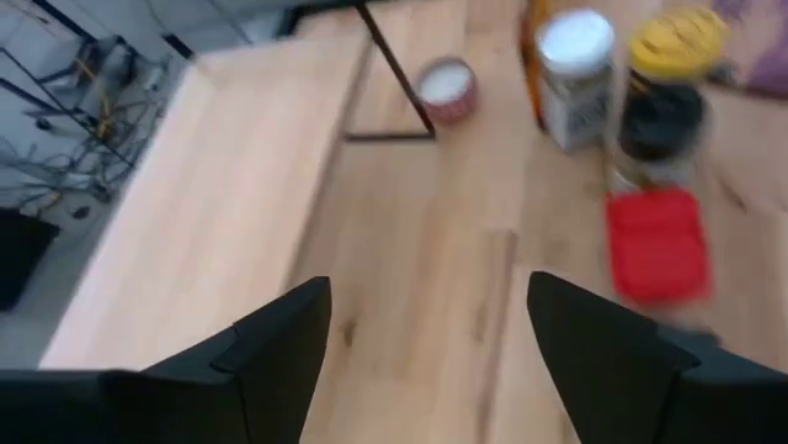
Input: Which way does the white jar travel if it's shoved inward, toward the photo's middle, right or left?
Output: Left.
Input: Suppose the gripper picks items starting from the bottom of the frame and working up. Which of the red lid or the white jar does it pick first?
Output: The red lid.
